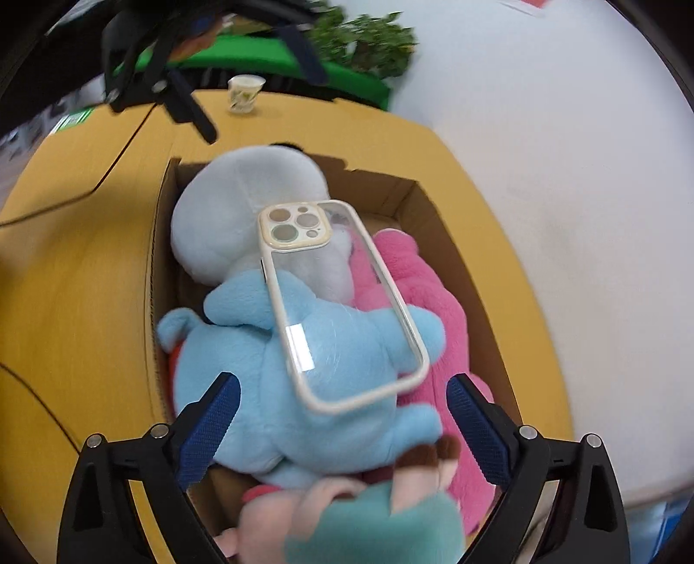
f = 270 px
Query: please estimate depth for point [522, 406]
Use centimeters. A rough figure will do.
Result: 41
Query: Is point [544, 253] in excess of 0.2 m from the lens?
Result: yes
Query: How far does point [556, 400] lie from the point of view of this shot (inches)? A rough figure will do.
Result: 19
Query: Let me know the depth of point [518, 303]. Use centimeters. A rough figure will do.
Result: 55
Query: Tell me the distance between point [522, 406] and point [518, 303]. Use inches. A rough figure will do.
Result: 10
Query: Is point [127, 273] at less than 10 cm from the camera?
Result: no
